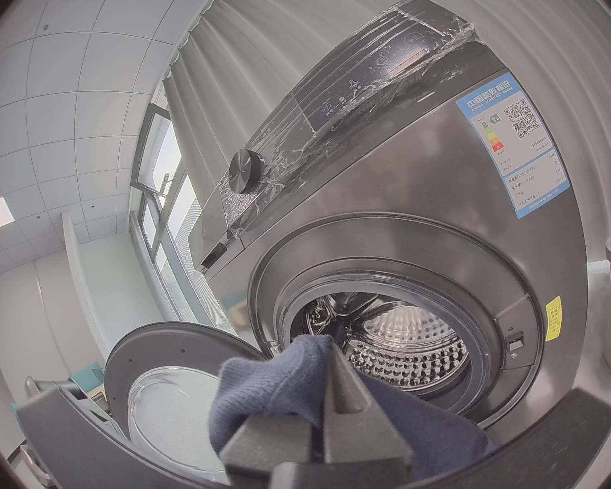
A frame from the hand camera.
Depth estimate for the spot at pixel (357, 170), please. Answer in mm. roughly 165 millimeters
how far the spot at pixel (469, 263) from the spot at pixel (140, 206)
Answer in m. roughly 3.894 meters
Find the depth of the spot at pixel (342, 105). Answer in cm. roughly 14.5 centimeters
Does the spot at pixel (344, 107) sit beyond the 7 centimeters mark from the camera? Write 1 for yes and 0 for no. 1
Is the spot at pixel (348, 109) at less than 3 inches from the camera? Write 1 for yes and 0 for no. 0
